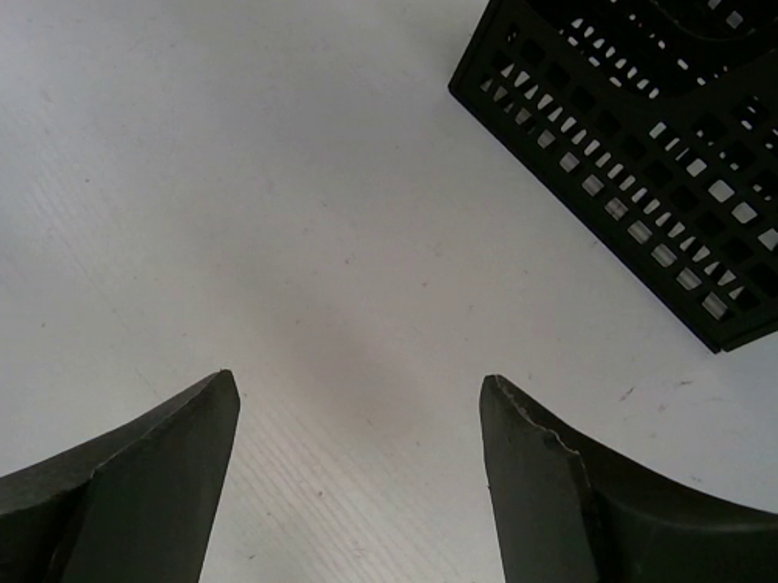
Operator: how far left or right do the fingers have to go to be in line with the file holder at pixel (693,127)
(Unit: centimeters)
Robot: I'd say 16.9 centimeters to the right.
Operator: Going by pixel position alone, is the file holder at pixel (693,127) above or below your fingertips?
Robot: In the photo, the file holder at pixel (693,127) is above the fingertips.
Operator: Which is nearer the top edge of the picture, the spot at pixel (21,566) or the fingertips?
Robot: The fingertips are closer to the top edge than the spot at pixel (21,566).
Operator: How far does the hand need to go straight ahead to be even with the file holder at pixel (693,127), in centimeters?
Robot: 20.0 centimeters.
